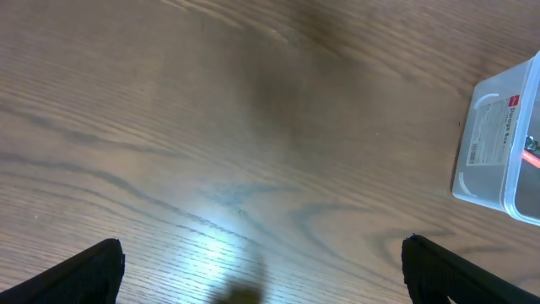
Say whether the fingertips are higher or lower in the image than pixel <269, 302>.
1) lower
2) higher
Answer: 2
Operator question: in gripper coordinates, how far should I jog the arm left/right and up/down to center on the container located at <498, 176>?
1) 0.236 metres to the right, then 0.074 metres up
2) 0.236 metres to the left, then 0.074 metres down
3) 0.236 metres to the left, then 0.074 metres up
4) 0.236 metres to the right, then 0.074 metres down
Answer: 4
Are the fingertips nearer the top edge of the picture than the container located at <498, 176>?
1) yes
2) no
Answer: 2
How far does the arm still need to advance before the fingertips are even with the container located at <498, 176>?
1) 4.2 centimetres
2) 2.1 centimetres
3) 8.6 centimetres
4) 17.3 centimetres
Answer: 4
